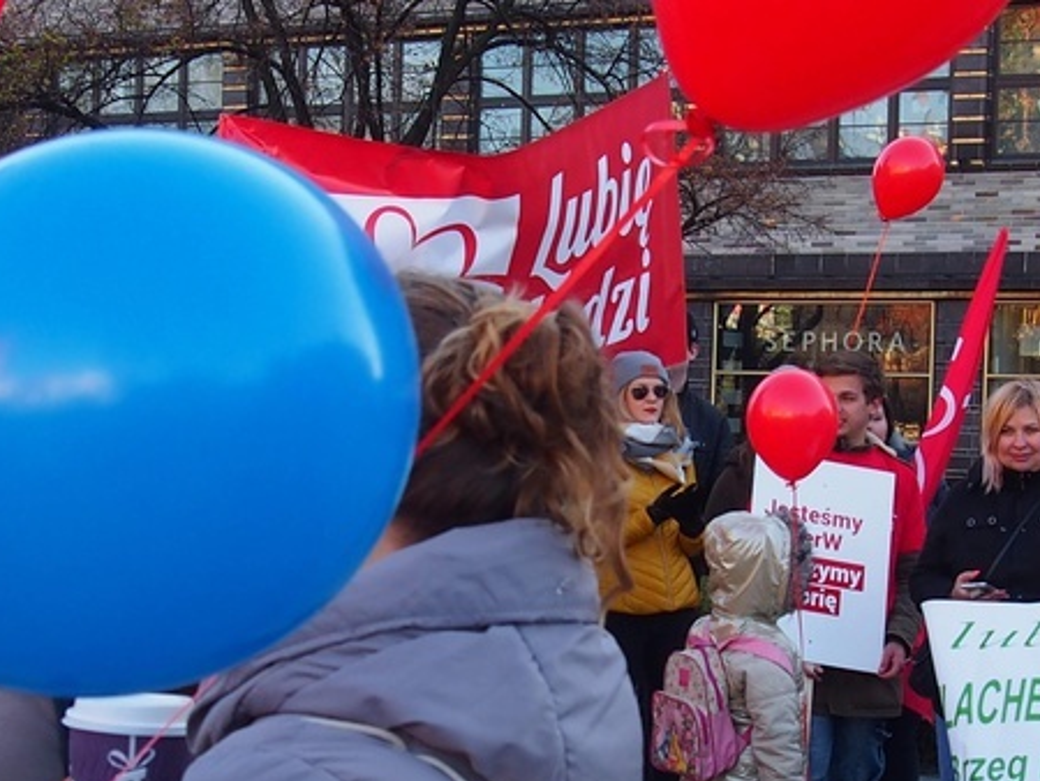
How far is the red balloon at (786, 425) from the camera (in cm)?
648.4
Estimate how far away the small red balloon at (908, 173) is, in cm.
809.4
